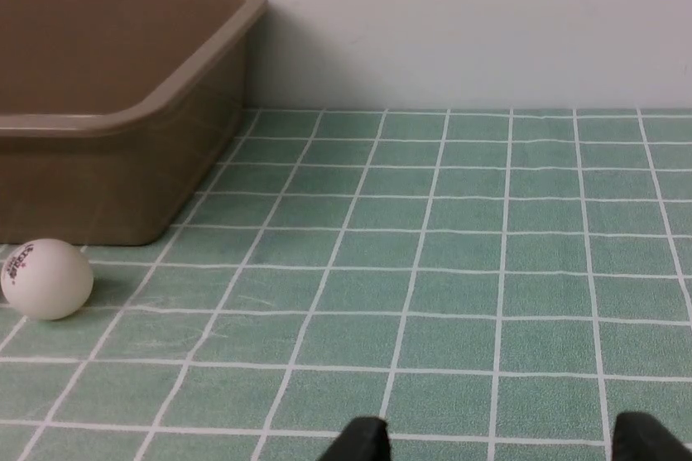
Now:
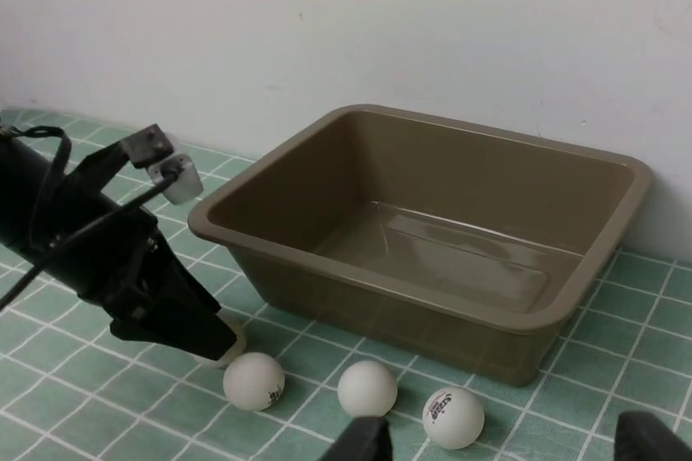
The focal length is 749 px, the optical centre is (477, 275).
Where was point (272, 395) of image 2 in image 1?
out of view
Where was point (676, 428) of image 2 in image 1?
[340, 240]
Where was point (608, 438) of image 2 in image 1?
[264, 265]
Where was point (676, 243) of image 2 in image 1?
[320, 89]
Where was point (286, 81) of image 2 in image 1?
out of view
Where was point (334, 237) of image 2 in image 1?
out of view
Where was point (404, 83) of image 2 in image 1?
out of view
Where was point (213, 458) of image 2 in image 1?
out of view
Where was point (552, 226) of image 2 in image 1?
hidden
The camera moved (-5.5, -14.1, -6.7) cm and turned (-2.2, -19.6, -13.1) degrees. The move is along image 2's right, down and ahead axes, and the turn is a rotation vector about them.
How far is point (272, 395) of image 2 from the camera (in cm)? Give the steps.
In image 1: out of view, so can't triangulate
Estimated depth ≈ 52.2 cm
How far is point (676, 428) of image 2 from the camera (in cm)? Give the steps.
In image 1: (340, 240)
Lens distortion: small
Corrected for the turn = (340, 240) rotated by (2.2, 19.6, 13.1) degrees = (611, 210)
Disparity in y = 210 - 428 = -218 px
Pixels from centre = 210 - 275 = -65 px
Depth = (focal length × move down - pixels from centre × move ahead) / disparity = (749 × (-14.1) - (-65) × (-6.7)) / (-218) = (-10560.9 - 435.5) / (-218) = -10996.4 / (-218) = 50.4 cm
